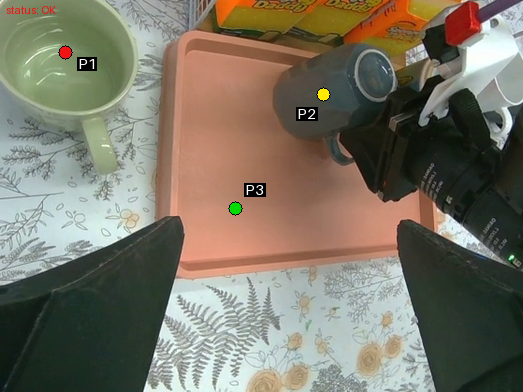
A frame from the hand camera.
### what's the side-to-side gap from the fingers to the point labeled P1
It's 7.5 inches to the left.

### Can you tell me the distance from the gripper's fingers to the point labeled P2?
The gap is 8.1 inches.

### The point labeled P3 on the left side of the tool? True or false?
true

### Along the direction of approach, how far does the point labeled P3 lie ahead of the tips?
Close to 5.2 inches.

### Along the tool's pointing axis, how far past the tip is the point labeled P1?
Approximately 7.7 inches.

